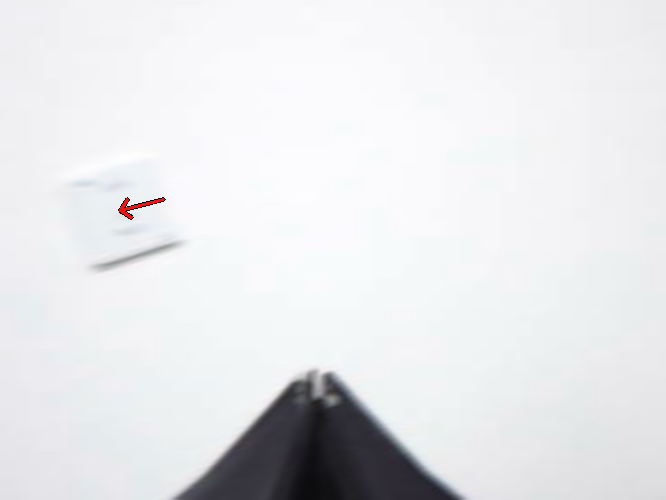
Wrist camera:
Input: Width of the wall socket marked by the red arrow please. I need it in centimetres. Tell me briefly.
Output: Something like 9.4 cm.
